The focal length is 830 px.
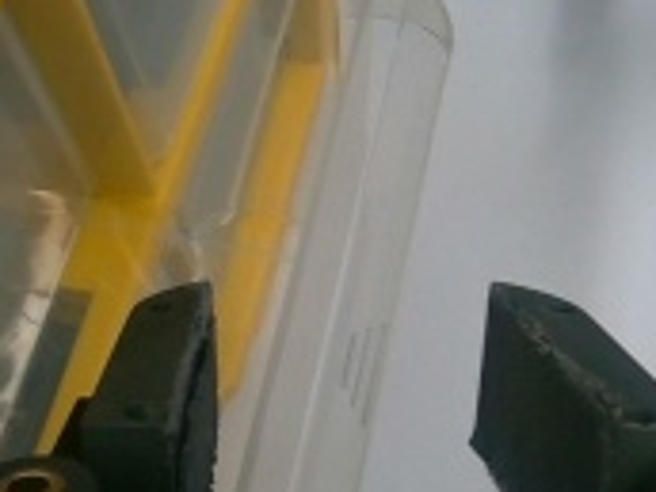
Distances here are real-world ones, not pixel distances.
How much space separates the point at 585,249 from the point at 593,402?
0.261 meters

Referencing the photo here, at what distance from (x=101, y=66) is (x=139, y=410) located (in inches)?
3.96

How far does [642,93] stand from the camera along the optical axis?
1.172 feet

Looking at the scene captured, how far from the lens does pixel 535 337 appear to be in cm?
8.8

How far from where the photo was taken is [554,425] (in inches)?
3.23

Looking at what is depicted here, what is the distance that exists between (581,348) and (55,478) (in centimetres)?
5.3

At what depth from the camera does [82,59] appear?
0.155 meters

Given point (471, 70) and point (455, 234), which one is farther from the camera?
point (471, 70)

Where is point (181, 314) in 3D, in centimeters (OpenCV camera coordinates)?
(-1.7, 0.8, 9.4)

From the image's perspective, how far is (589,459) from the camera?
0.075 meters

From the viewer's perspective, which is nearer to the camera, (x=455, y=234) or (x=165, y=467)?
(x=165, y=467)

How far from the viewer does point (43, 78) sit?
0.158 metres

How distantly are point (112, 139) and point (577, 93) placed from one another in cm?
23.7

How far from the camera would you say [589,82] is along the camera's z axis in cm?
36.1

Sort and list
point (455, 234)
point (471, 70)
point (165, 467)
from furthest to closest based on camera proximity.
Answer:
point (471, 70), point (455, 234), point (165, 467)

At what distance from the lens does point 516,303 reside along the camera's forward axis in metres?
0.095

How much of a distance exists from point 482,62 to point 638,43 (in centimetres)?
6.7

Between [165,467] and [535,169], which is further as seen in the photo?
[535,169]

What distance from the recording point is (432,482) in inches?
11.26

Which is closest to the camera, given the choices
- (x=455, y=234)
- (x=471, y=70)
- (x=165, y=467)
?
(x=165, y=467)

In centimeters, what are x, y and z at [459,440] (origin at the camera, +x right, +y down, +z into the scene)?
(4.6, 6.9, 29.3)

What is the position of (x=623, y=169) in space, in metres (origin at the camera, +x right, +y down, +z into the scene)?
(0.118, -0.030, 0.341)

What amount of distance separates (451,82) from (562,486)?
29.9cm
